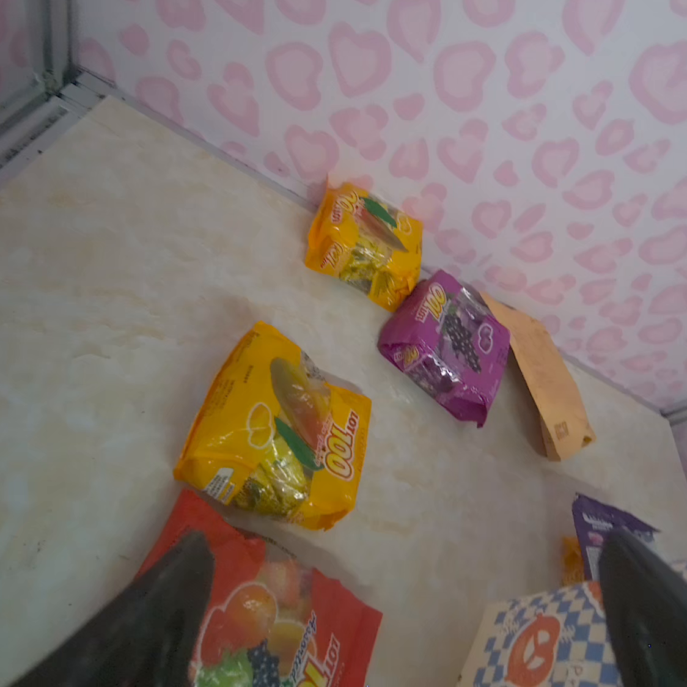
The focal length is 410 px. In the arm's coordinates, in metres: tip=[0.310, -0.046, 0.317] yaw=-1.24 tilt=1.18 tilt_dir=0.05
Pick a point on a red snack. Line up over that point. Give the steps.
Red snack: at (290, 629)
Where the gripper would land: (164, 620)
Error right in the image: about 0.075 m
Error up in the image: about -0.007 m
Image right, in the arm's axes = (cos(yaw), sin(yaw)) = (cos(-1.24), sin(-1.24)) = (0.325, -0.946)
Image up, in the arm's axes = (-sin(yaw), cos(yaw)) = (0.946, 0.325)
Move = error right * image right + error up * image up = 0.075 * (0.325, -0.946) + (-0.007) * (0.946, 0.325) = (0.018, -0.073) m
Goal = tip + move = (0.310, -0.046) + (0.018, -0.073) = (0.328, -0.119) m
Length of the move = sqrt(0.018^2 + (-0.073)^2) = 0.075 m
Lined up already (within 0.02 m)? 0.075 >= 0.02, so no
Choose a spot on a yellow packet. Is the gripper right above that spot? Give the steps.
Yellow packet: at (274, 451)
Where the gripper would land: (164, 620)
Error right in the image: about 0.037 m
Error up in the image: about 0.102 m
Image right, in the arm's axes = (cos(yaw), sin(yaw)) = (cos(-1.24), sin(-1.24)) = (0.325, -0.946)
Image up, in the arm's axes = (-sin(yaw), cos(yaw)) = (0.946, 0.325)
Move = error right * image right + error up * image up = 0.037 * (0.325, -0.946) + 0.102 * (0.946, 0.325) = (0.109, -0.002) m
Goal = tip + move = (0.310, -0.046) + (0.109, -0.002) = (0.419, -0.048) m
Length of the move = sqrt(0.109^2 + (-0.002)^2) = 0.109 m
Lined up (within 0.02 m)? 0.109 >= 0.02, so no
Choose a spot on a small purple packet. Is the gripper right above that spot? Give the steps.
Small purple packet: at (445, 341)
Where the gripper would land: (164, 620)
Error right in the image: about 0.226 m
Error up in the image: about 0.267 m
Image right, in the arm's axes = (cos(yaw), sin(yaw)) = (cos(-1.24), sin(-1.24)) = (0.325, -0.946)
Image up, in the arm's axes = (-sin(yaw), cos(yaw)) = (0.946, 0.325)
Move = error right * image right + error up * image up = 0.226 * (0.325, -0.946) + 0.267 * (0.946, 0.325) = (0.326, -0.127) m
Goal = tip + move = (0.310, -0.046) + (0.326, -0.127) = (0.636, -0.173) m
Length of the move = sqrt(0.326^2 + (-0.127)^2) = 0.350 m
Lined up (within 0.02 m)? 0.350 >= 0.02, so no
